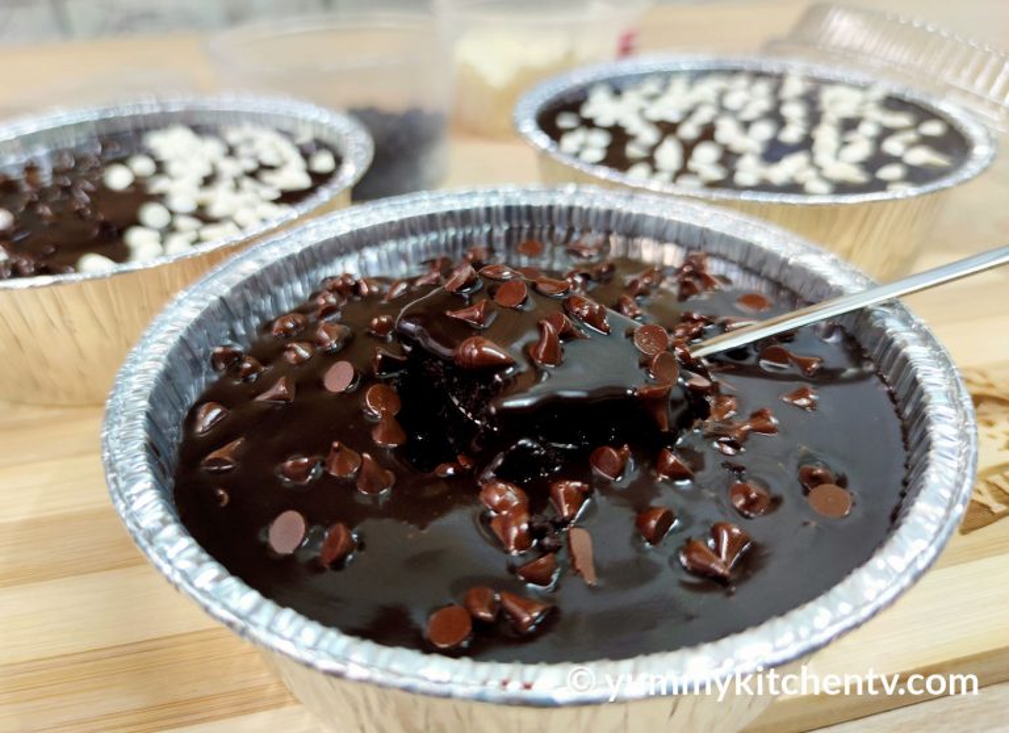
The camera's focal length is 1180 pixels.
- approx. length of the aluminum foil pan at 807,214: 11.4 cm
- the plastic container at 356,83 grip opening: 6.9 cm
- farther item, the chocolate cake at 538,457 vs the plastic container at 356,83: the plastic container
